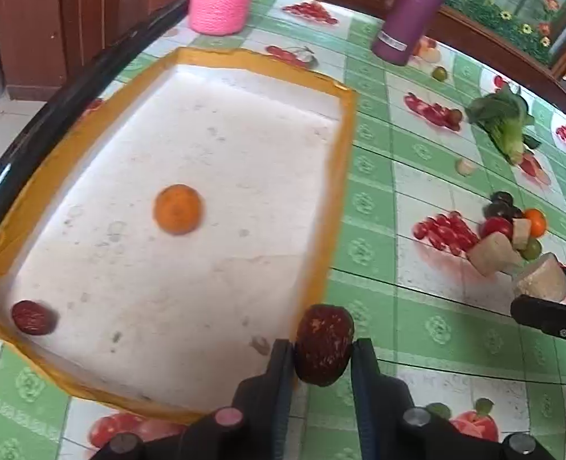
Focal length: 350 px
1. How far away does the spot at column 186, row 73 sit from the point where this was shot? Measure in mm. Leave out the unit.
324
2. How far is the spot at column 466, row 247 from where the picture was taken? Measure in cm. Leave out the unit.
28.7
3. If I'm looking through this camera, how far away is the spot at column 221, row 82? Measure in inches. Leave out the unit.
12.9
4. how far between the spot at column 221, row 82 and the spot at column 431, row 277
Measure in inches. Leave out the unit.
10.6
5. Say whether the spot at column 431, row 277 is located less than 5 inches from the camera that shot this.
no
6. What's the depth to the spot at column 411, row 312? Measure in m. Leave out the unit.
0.236
